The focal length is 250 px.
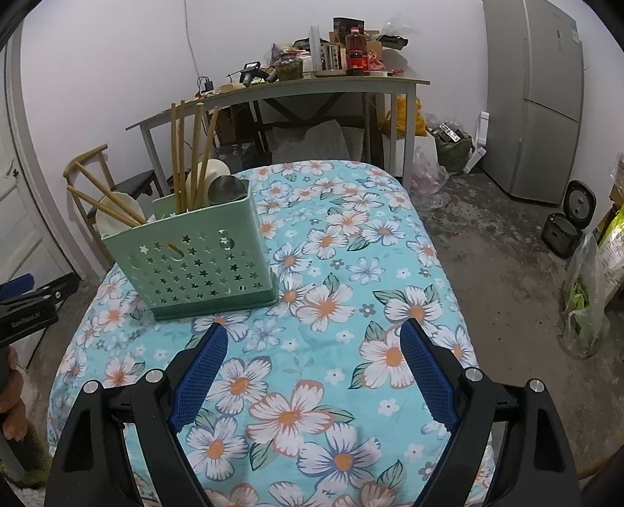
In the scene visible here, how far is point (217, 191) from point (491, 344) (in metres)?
0.944

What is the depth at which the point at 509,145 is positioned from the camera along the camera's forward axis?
4.101ft

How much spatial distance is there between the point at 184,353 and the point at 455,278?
3.539 feet

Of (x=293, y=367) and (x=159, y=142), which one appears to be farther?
(x=159, y=142)

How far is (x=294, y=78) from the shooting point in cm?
93.4

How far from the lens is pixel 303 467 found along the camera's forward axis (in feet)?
0.508

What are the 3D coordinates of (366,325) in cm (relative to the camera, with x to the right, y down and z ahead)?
(5.9, 7.8, 26.0)

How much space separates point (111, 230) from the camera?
0.756 ft

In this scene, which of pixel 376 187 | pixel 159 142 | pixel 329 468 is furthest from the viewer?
pixel 159 142

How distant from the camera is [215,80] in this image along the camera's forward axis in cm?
176.3

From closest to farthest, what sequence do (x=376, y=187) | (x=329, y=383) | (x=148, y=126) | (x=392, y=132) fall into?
1. (x=329, y=383)
2. (x=376, y=187)
3. (x=148, y=126)
4. (x=392, y=132)

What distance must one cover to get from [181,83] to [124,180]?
3.634 ft

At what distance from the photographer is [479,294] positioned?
33.59 inches

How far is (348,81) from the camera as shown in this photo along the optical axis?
635 millimetres

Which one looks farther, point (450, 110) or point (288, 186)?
point (450, 110)

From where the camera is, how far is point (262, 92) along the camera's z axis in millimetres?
705

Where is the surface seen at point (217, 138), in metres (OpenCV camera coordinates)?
(-0.658, -0.810, 1.541)

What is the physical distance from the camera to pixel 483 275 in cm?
92.1

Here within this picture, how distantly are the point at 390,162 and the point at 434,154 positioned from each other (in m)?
0.405

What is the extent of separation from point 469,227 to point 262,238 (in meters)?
1.282

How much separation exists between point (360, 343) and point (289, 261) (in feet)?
0.523

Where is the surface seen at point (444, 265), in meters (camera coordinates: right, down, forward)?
(0.585, 0.050, 0.999)

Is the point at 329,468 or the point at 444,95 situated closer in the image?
the point at 329,468
